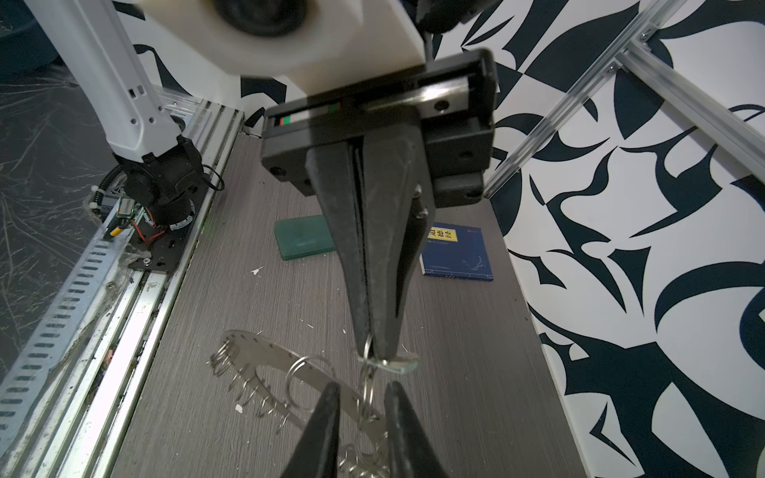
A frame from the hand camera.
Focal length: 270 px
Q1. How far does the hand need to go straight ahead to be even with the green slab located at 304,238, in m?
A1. 0.390

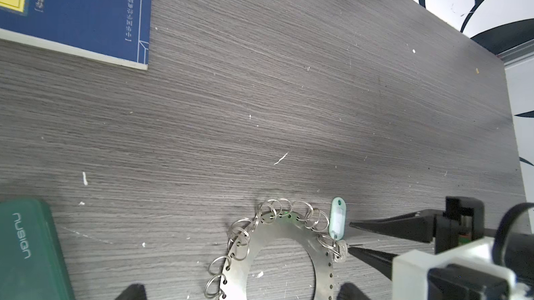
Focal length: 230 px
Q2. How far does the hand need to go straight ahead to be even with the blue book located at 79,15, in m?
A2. 0.154

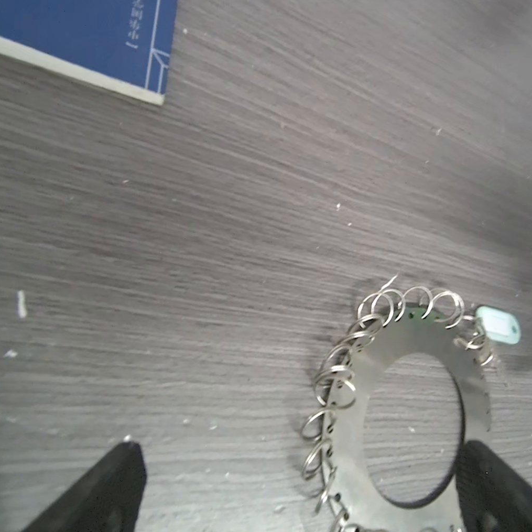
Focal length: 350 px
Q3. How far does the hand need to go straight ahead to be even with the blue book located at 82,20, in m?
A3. 0.120

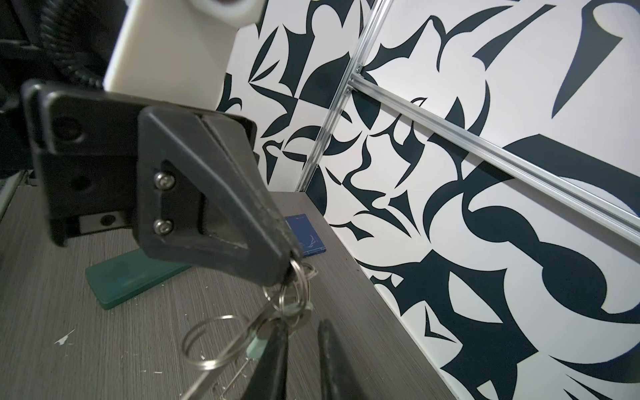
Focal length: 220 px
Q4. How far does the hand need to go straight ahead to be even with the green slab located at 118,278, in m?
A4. 0.214

